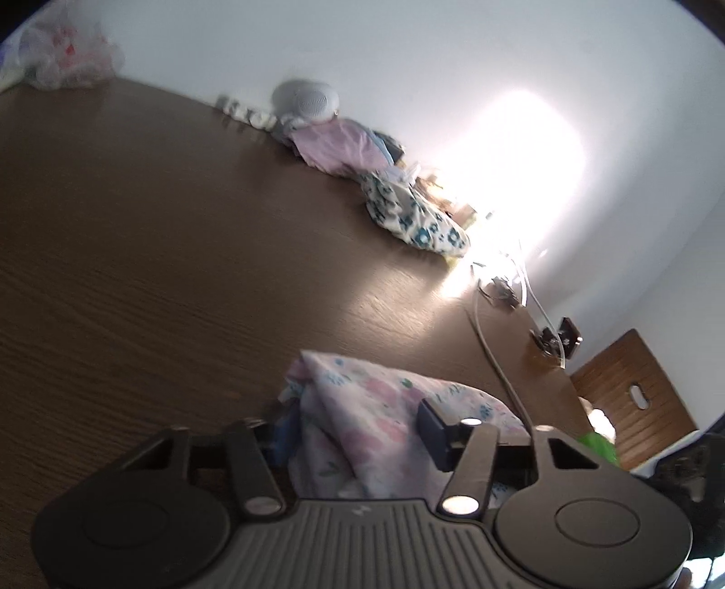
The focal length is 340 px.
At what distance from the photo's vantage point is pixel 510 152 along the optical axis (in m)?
0.636

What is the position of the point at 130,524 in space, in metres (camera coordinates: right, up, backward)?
(-0.046, -0.038, -0.047)

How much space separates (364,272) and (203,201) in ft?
0.583

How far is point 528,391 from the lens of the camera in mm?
397

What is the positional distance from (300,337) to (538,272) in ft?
2.798

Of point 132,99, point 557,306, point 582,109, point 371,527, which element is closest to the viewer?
point 371,527

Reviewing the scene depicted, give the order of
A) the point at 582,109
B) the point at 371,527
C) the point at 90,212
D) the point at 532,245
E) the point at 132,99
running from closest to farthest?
the point at 371,527 < the point at 90,212 < the point at 132,99 < the point at 582,109 < the point at 532,245

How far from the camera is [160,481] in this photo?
6.2 cm

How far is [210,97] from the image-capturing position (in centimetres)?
48.5

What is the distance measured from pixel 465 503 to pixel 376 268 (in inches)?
13.01

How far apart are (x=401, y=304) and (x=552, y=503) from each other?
29.9 centimetres

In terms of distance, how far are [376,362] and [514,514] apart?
0.670 feet

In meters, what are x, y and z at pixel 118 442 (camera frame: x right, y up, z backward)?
(-0.106, -0.047, -0.112)

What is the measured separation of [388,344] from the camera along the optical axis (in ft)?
0.937

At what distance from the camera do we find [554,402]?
0.429m

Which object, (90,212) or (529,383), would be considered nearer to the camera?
(90,212)

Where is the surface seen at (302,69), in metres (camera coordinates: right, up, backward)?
(-0.116, 0.496, -0.486)

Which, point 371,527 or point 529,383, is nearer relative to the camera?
point 371,527

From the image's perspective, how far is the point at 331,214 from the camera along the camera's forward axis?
412mm

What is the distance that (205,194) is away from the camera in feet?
0.914

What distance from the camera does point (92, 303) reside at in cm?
14.3

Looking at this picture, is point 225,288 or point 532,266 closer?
point 225,288

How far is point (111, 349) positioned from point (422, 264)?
41.2 cm
